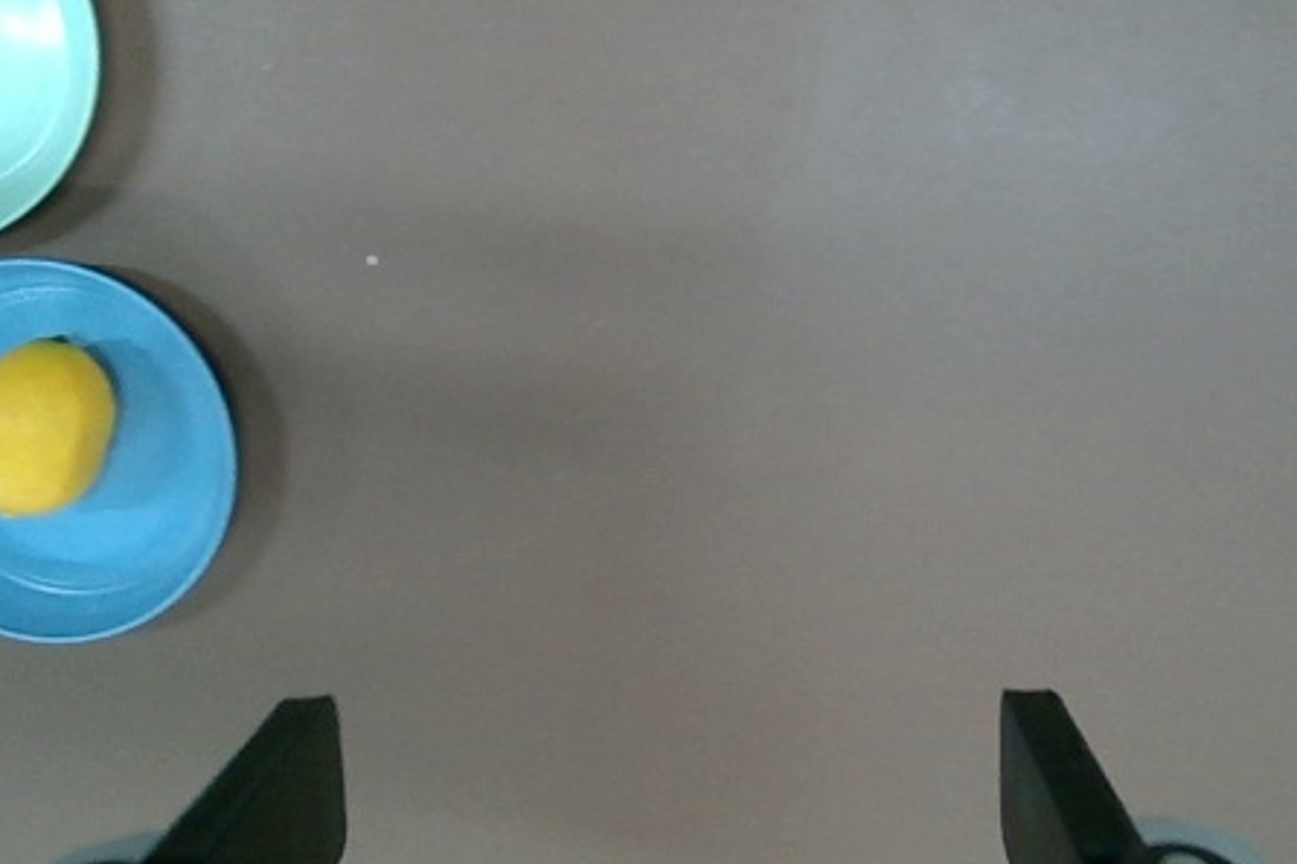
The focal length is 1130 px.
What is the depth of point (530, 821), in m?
0.61
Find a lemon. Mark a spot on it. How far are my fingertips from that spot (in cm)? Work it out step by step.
Where the fingertips would meet: pixel (671, 714), depth ≈ 16.4 cm
Lemon: pixel (36, 423), depth ≈ 52.0 cm
Ahead = object depth − fingertip depth = 52.0 − 16.4 = 35.6 cm
Right of the fingertips ≈ -32.0 cm
Down from the fingertips ≈ -0.4 cm
Total distance = √(ahead² + right² + down²) = √(35.6² + (-32.0)² + (-0.4)²) = 47.9 cm
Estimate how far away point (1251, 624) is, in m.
0.58
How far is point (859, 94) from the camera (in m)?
0.55
